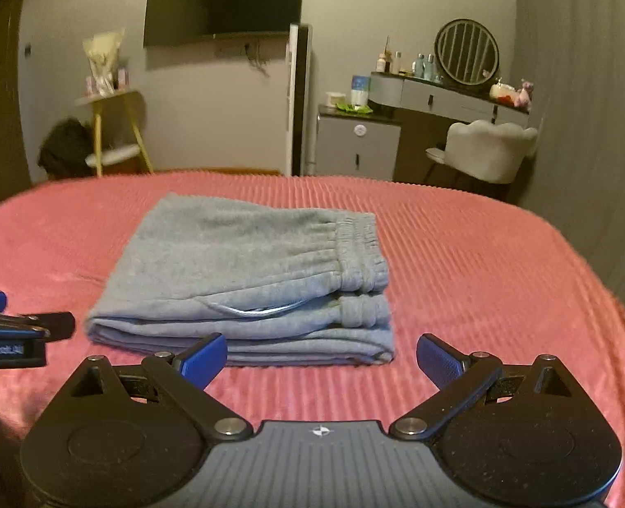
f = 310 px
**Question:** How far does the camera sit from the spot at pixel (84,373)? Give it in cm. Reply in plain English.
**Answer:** Relative to the camera, the spot at pixel (84,373) sits at a depth of 6.8 cm.

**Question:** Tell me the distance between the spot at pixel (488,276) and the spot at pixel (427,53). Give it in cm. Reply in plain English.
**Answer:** The spot at pixel (427,53) lies at a distance from the spot at pixel (488,276) of about 168.7 cm.

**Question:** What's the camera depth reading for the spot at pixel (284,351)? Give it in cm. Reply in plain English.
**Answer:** Judging by eye, the spot at pixel (284,351) is 27.7 cm from the camera.

